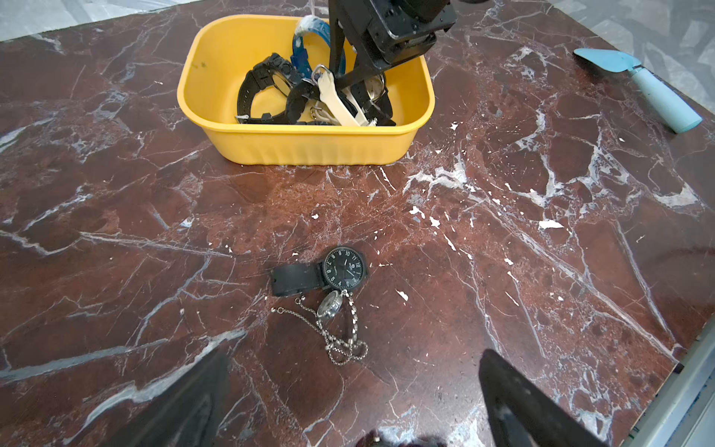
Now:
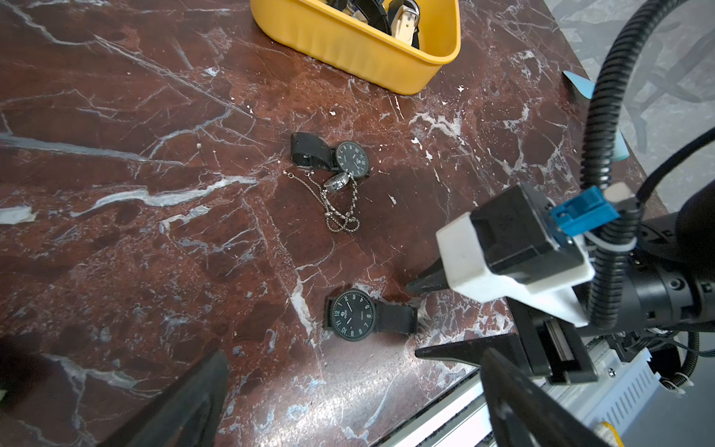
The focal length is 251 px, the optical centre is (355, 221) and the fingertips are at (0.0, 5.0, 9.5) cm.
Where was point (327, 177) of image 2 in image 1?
[321, 297]
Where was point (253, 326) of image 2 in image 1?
out of view
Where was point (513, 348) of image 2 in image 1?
out of view
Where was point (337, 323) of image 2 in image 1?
out of view
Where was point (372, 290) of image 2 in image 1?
[403, 431]
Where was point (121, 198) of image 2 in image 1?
[110, 404]
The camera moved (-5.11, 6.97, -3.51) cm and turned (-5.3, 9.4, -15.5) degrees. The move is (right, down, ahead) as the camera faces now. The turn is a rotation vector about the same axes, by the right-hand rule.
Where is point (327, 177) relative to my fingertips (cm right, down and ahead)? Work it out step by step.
Same point in image 1: (321, 297)
Lens distortion: small, but non-square pixels can throw off triangulation
Depth ≈ 25.7 cm
Right of the camera ≈ -2.9 cm
Down from the camera ≈ -4.3 cm
From the fingertips = (right, down, depth) − fingertips = (-2.9, -4.3, 25.7) − (0.0, 5.0, 9.5) = (-2.9, -9.3, 16.2) cm
Would closing now pinch that exact spot? no
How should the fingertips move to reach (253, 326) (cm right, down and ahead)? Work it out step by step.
Same point in image 1: out of view, so can't triangulate
Depth ≈ 19.6 cm
Right of the camera ≈ -8.0 cm
Down from the camera ≈ 7.7 cm
From the fingertips = (right, down, depth) − fingertips = (-8.0, 7.7, 19.6) − (0.0, 5.0, 9.5) = (-8.0, 2.7, 10.1) cm
Would closing now pinch that exact spot? no
